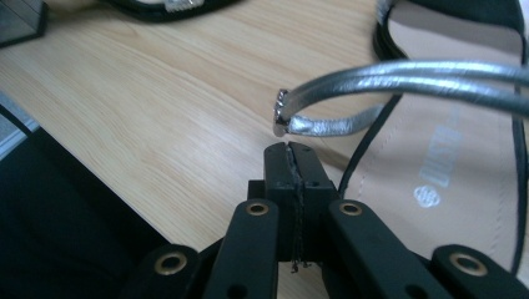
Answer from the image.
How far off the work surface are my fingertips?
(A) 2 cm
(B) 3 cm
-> (B) 3 cm
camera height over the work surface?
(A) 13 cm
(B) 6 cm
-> (A) 13 cm
